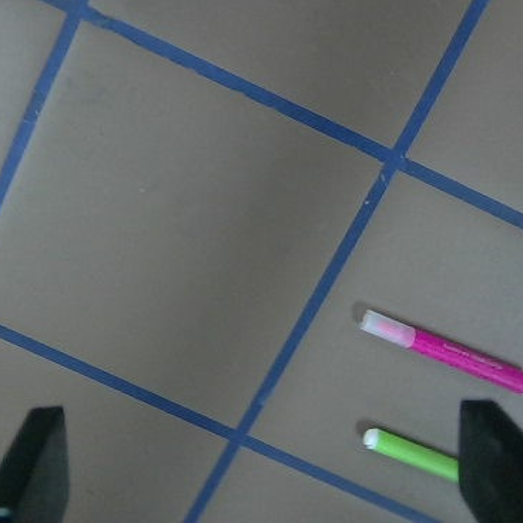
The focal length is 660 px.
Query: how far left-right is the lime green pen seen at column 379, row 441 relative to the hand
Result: 11.3 cm to the right.
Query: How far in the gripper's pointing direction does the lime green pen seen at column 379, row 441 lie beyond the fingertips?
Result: 31.2 cm.
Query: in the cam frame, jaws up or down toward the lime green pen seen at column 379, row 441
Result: Down.
